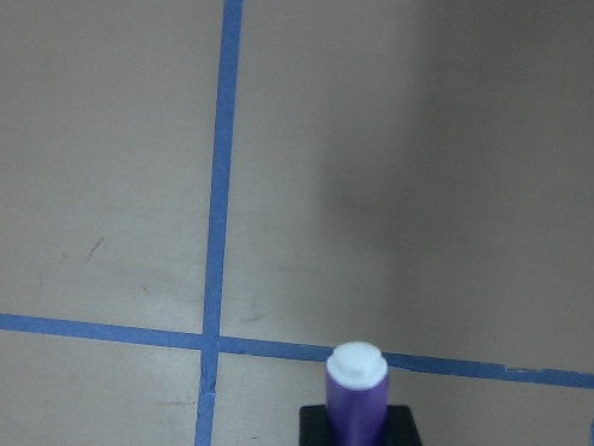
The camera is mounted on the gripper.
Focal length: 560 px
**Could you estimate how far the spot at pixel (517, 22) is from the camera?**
about 29.9cm

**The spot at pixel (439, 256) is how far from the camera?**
about 32.0cm

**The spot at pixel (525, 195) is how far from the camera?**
about 31.3cm

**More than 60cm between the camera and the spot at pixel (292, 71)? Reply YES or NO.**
NO

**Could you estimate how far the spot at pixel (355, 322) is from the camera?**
about 32.7cm

